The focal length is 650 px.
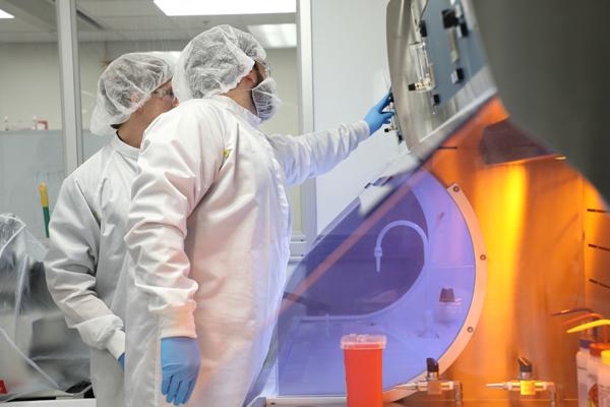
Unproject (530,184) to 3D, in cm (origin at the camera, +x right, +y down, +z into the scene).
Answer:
(44, -4, 127)

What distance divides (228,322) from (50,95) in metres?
3.18

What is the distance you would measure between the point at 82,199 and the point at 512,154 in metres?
1.11

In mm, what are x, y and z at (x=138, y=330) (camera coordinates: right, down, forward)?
(-358, 272, 1395)

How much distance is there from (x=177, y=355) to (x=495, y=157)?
73cm

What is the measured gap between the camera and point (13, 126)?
3578 millimetres

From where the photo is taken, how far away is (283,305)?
148 centimetres

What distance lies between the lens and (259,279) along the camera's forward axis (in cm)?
137

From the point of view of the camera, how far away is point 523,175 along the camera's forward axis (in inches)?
50.0

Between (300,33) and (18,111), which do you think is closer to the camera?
(300,33)

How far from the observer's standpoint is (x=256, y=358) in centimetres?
136

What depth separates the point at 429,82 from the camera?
114cm

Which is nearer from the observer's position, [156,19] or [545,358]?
[545,358]

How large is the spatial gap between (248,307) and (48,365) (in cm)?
143

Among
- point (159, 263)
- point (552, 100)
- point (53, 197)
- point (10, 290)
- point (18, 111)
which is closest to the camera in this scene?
point (552, 100)

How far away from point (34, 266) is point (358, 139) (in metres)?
1.29

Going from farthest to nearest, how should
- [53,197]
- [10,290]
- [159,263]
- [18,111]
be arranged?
[18,111]
[53,197]
[10,290]
[159,263]

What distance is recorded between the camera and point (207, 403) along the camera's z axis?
52.2 inches

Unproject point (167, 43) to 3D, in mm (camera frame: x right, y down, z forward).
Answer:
(-618, -718, 2906)

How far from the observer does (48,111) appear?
153 inches

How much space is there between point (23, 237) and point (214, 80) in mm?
1197

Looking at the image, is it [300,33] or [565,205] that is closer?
[565,205]

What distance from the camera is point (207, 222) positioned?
4.42 ft
